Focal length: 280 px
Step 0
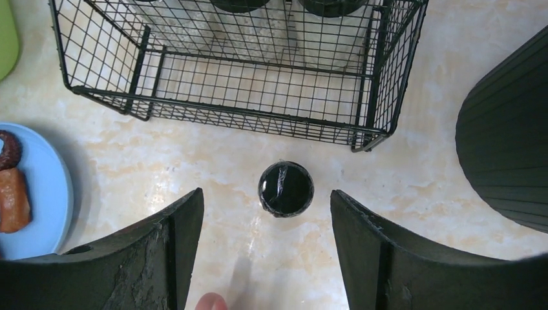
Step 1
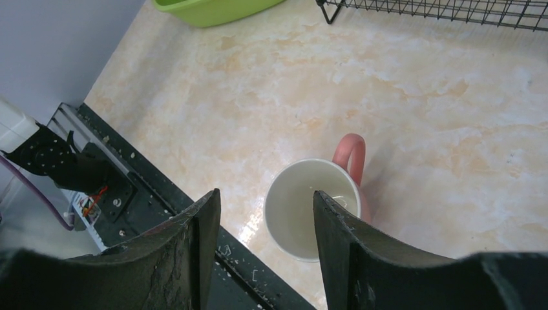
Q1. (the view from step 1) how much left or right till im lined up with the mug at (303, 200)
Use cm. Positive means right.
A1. 3.3

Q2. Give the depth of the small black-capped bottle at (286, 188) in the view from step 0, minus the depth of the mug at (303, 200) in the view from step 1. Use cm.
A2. -6.7

